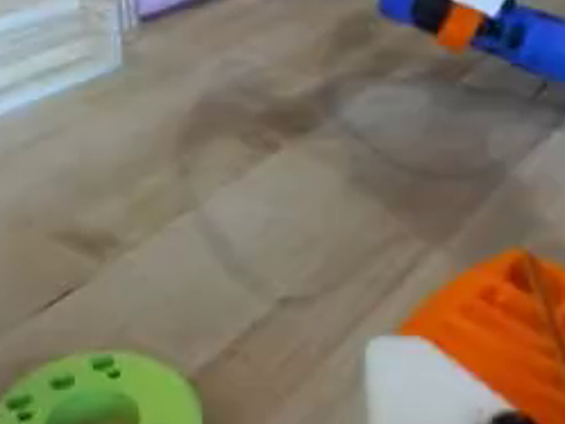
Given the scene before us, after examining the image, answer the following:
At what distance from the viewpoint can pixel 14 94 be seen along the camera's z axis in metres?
0.614

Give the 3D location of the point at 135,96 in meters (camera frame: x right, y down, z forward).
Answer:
(-0.110, -0.086, 0.628)

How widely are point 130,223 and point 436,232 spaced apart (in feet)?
0.595

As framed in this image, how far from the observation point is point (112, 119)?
59.8 centimetres

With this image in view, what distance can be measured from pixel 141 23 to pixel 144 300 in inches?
14.67

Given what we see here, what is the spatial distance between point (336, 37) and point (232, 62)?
0.345 feet

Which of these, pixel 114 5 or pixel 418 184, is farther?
pixel 114 5

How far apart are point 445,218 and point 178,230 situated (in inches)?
6.34

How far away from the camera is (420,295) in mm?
440

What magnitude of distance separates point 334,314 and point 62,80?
1.063 feet

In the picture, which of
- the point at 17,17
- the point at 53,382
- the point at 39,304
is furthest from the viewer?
the point at 17,17

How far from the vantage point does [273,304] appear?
17.03 inches

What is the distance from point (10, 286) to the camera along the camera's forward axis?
0.445m

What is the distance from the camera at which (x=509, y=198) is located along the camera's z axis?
1.702ft

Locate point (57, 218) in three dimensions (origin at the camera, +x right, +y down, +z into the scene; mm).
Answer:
(-132, 4, 497)

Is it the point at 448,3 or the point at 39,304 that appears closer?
the point at 39,304

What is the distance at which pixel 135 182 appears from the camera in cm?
53.0

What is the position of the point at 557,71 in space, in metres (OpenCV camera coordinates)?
(0.199, -0.102, 0.594)

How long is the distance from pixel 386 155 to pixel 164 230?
164 mm

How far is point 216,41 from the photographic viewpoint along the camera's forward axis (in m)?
0.713

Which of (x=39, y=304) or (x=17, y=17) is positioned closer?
(x=39, y=304)

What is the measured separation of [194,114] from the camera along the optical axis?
0.606m

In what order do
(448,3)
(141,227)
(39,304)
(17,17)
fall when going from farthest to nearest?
(17,17)
(448,3)
(141,227)
(39,304)
